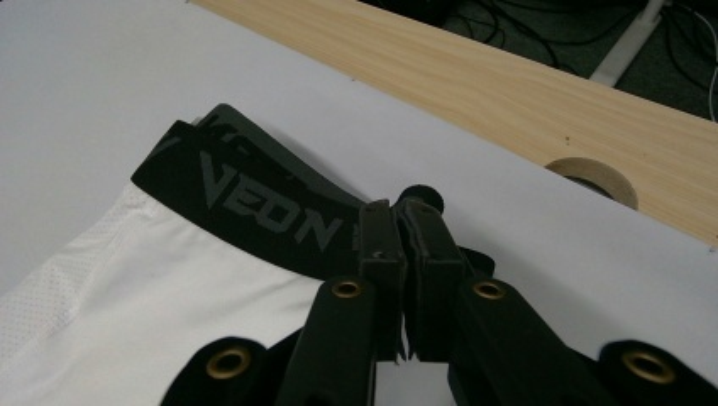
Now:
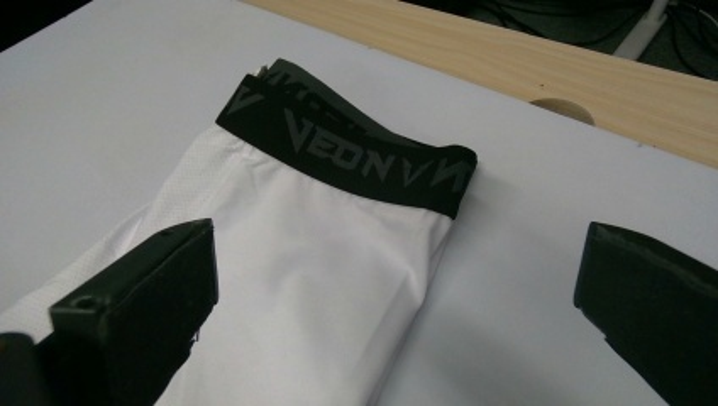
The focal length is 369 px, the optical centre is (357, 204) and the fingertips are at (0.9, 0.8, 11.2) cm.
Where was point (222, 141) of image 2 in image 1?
[123, 195]
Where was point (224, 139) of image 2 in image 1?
[126, 193]
